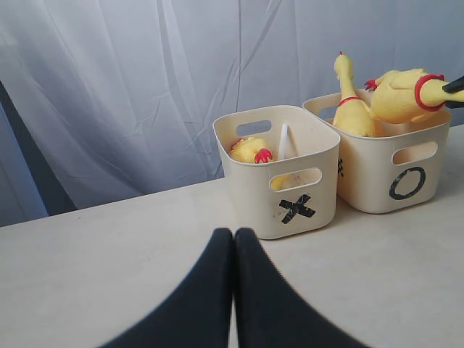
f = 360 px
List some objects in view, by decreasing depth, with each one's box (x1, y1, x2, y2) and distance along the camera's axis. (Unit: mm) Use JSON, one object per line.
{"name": "white stick", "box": [278, 123, 288, 160], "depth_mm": 736}
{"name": "beige plastic bin", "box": [303, 94, 451, 213], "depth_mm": 539}
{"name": "beige plastic bin", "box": [213, 105, 341, 239], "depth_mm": 528}

